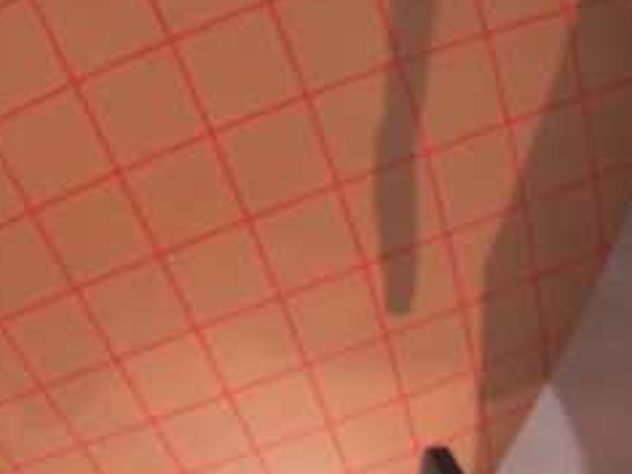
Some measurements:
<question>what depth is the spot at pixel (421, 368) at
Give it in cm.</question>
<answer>About 15.9 centimetres.</answer>
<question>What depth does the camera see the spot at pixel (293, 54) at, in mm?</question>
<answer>About 123 millimetres.</answer>
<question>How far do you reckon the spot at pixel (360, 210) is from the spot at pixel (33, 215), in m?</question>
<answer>About 0.067 metres.</answer>
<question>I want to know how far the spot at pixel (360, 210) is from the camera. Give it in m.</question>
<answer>About 0.139 metres.</answer>
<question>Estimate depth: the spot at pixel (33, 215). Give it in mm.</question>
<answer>About 124 millimetres.</answer>
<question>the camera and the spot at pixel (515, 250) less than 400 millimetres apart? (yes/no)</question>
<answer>Yes.</answer>
